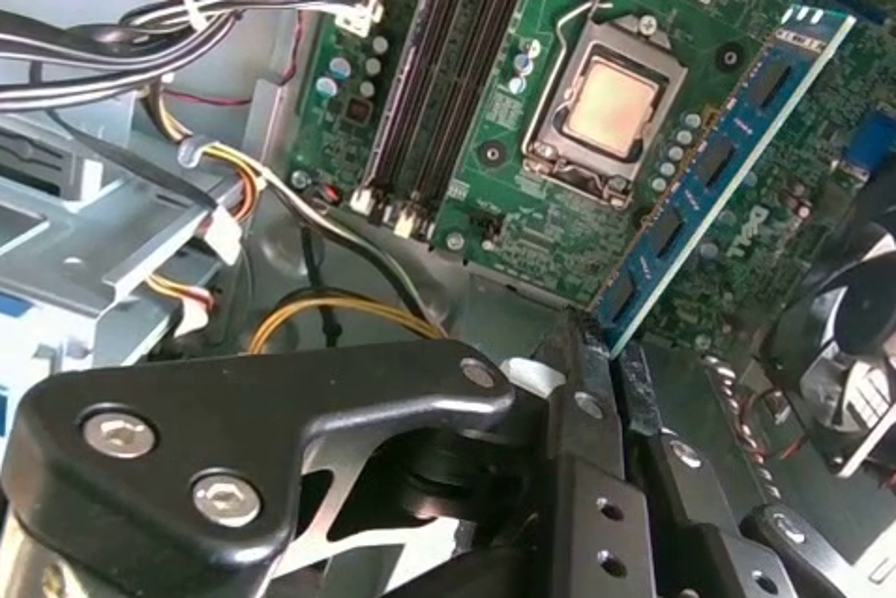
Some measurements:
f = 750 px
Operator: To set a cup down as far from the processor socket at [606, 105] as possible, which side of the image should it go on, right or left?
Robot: left
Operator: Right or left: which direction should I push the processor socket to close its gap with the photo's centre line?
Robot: left
